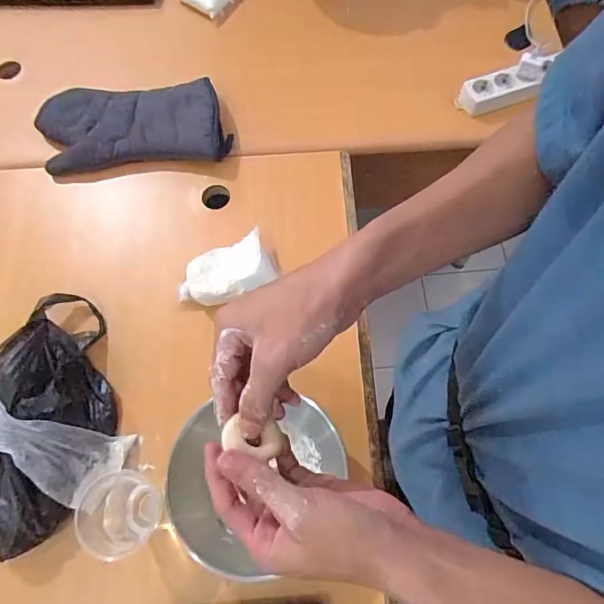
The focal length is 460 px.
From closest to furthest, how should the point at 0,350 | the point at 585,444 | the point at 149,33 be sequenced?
the point at 585,444, the point at 0,350, the point at 149,33

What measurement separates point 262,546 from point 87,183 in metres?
0.714

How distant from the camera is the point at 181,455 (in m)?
0.589

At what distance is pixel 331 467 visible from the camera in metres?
0.622

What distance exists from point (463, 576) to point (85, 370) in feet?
1.898

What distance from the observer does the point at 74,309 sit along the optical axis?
2.354 feet

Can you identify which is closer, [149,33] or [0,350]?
[0,350]

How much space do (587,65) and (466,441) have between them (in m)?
0.296

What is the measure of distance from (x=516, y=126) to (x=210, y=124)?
58.6cm

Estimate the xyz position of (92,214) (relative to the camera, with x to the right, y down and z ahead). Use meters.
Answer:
(-0.372, -0.156, 0.817)

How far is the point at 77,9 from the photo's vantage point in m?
0.938

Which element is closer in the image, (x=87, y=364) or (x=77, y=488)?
(x=77, y=488)

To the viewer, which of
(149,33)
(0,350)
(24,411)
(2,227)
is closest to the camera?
(24,411)

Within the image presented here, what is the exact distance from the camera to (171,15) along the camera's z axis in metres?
0.928

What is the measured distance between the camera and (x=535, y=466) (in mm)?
306

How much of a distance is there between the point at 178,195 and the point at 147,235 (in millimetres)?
93

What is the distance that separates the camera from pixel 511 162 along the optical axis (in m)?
0.331

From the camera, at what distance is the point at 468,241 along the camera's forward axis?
34.4 centimetres

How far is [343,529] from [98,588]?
0.522 meters

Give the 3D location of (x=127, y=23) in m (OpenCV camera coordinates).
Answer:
(-0.350, -0.558, 0.914)

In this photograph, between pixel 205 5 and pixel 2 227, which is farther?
pixel 205 5

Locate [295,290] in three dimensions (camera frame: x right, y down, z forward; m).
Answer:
(-0.004, -0.008, 0.297)

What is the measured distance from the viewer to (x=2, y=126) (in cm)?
88.6
